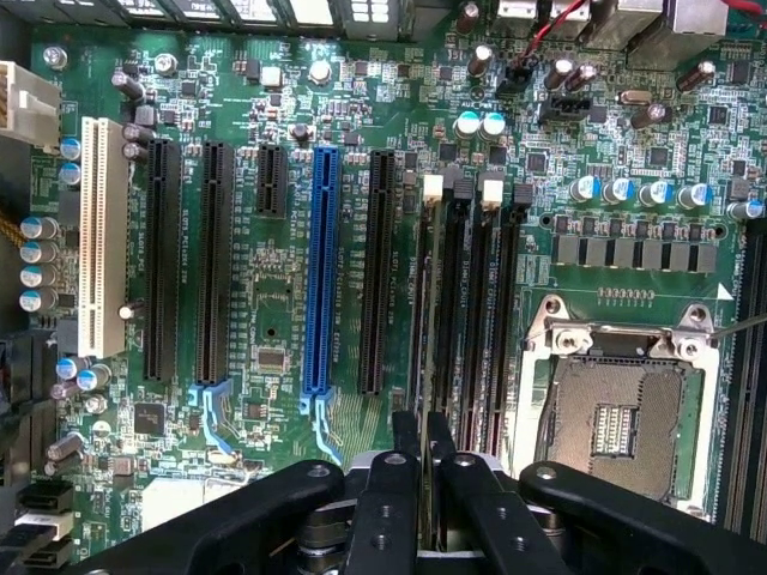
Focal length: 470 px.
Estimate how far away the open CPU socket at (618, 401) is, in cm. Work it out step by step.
True span ≈ 7.7 cm
Endpoints: (516, 393), (713, 410)
Apparent span = sqrt((713 - 516)^2 + (410 - 393)^2) = 198 px
Distance = focal length * true span / apparent span = 470 * 7.7 / 198 = 18.3 cm
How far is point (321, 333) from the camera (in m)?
0.17
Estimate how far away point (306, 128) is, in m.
0.17
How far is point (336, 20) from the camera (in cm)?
16.5
